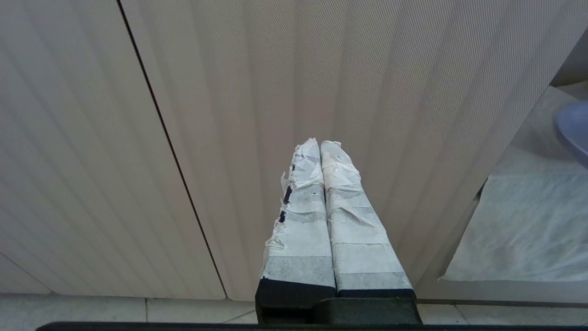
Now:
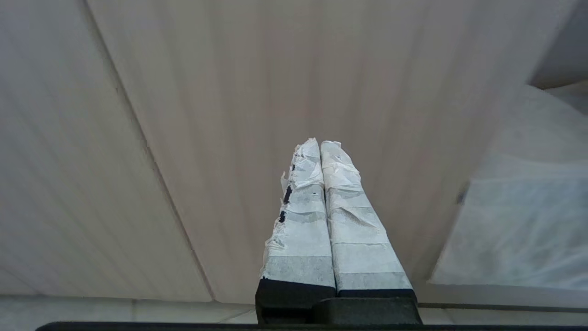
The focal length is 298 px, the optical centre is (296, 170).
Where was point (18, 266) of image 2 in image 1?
[33, 265]
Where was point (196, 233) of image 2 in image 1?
[213, 231]
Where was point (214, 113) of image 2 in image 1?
[240, 111]
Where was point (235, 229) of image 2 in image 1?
[253, 226]
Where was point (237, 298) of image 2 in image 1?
[248, 295]
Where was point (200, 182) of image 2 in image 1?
[222, 180]
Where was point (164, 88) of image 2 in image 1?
[192, 86]
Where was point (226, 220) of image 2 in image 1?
[245, 218]
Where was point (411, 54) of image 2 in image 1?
[439, 51]
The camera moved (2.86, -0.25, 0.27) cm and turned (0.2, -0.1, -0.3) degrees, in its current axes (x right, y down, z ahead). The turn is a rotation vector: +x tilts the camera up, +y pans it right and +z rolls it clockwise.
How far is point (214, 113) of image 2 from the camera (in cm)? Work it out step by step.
Match in image 1: (240, 111)
Lens distortion: small
Without the rotation = (240, 111) rotated by (-0.2, 0.1, 0.3) degrees = (241, 112)
Parallax in x = 241 - 214 = 27 px
Pixels from centre = 241 - 296 = -55 px
Depth = (focal length × move right - pixels from centre × move ahead) / parallax = (298 × 2.86 - (-55) × 0.27) / 27 = (852.28 - (-14.85)) / 27 = 867.13 / 27 = 32.1 cm
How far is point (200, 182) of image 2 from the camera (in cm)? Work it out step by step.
Match in image 1: (222, 180)
Lens distortion: small
Without the rotation = (222, 180) rotated by (-0.2, 0.1, 0.3) degrees = (222, 181)
Parallax in x = 222 - 200 = 22 px
Pixels from centre = 222 - 296 = -74 px
Depth = (focal length × move right - pixels from centre × move ahead) / parallax = (298 × 2.86 - (-74) × 0.27) / 22 = (852.28 - (-19.98)) / 22 = 872.26 / 22 = 39.6 cm
